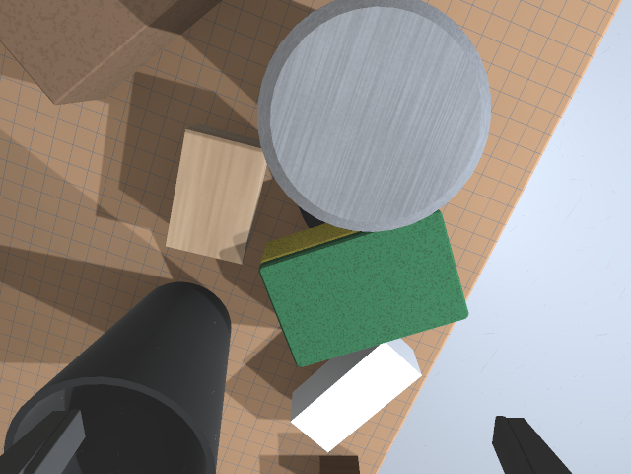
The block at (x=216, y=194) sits 0.245 m from the camera.
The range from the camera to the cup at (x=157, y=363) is 0.195 m.
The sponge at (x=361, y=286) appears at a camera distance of 0.246 m.
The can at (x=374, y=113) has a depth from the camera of 0.139 m.
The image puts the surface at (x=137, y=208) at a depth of 0.274 m.
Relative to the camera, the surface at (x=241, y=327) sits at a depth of 0.296 m.
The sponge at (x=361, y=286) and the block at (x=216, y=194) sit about 0.083 m from each other.
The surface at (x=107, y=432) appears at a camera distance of 0.241 m.
